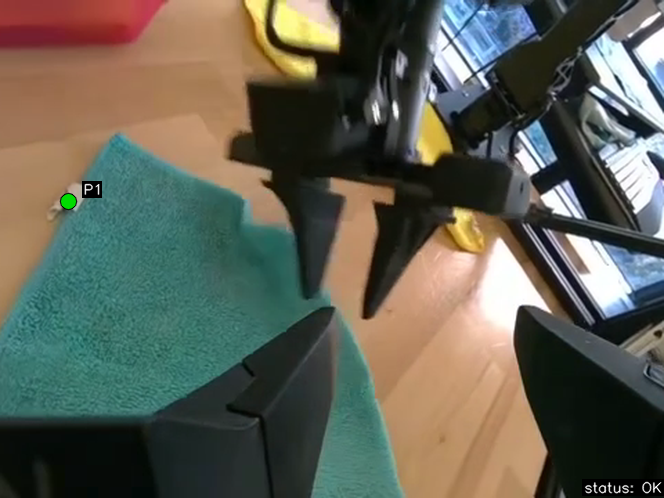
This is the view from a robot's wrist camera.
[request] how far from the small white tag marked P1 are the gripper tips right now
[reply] 264 mm
